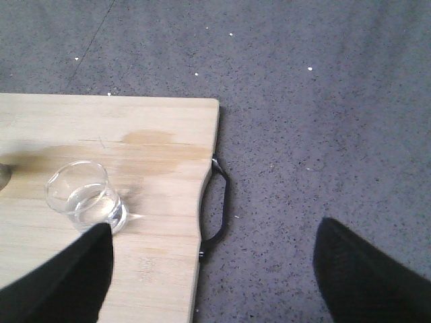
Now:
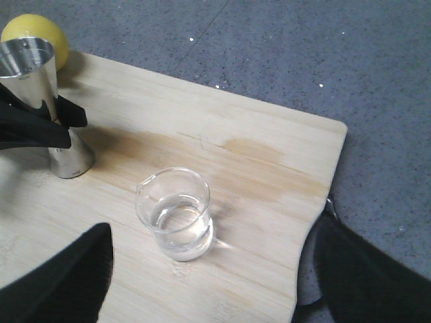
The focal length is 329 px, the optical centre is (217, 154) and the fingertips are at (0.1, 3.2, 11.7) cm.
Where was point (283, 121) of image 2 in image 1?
[168, 109]
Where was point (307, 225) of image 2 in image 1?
[200, 182]
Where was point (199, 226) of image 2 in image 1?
[110, 206]
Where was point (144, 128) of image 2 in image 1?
[47, 144]
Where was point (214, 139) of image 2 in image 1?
[113, 137]
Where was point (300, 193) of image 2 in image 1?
[191, 160]
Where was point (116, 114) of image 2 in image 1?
[18, 139]
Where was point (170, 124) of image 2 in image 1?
[71, 135]
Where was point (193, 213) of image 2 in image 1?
[105, 199]
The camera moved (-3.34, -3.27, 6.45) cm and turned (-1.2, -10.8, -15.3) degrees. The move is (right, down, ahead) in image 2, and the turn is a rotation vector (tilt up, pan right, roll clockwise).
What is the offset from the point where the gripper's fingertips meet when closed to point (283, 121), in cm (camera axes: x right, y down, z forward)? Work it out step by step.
Same point in image 1: (168, 109)
Lens distortion: small
With the camera's turn undone = (168, 109) rotated by (1.2, 10.8, 15.3) degrees = (244, 99)
Shift in x = 244 − 283 = -39 px
Pixels from centre = 244 − 217 = 27 px
Depth = (focal length × move right − pixels from centre × move ahead) ÷ shift = (329 × (-3.34) − 27 × 6.45) ÷ (-39) = (-1098.86 − 174.15) ÷ (-39) = -1273.01 ÷ (-39) = 32.6 cm
Right of the camera = (x − centre x) × depth ÷ focal length = (283 − 217) × 32.6 ÷ 329 = 6.5 cm
Down from the camera = (y − centre y) × depth ÷ focal length = (121 − 154) × 32.6 ÷ 329 = -3.3 cm
From the fingertips = (right, down, depth) − fingertips = (6.5, -3.3, 32.6) − (0.1, 3.2, 11.7) = (6.4, -6.5, 20.9) cm
Between the fingers? no
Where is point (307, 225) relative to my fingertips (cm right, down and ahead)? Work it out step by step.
Same point in image 1: (200, 182)
Lens distortion: small
With the camera's turn undone = (200, 182) rotated by (1.2, 10.8, 15.3) degrees = (256, 178)
Shift in x = 256 − 307 = -51 px
Pixels from centre = 256 − 217 = 39 px
Depth = (focal length × move right − pixels from centre × move ahead) ÷ shift = (329 × (-3.34) − 39 × 6.45) ÷ (-51) = (-1098.86 − 251.55) ÷ (-51) = -1350.41 ÷ (-51) = 26.5 cm
Right of the camera = (x − centre x) × depth ÷ focal length = (307 − 217) × 26.5 ÷ 329 = 7.2 cm
Down from the camera = (y − centre y) × depth ÷ focal length = (225 − 154) × 26.5 ÷ 329 = 5.7 cm
From the fingertips = (right, down, depth) − fingertips = (7.2, 5.7, 26.5) − (0.1, 3.2, 11.7) = (7.1, 2.5, 14.8) cm
Between the fingers? no
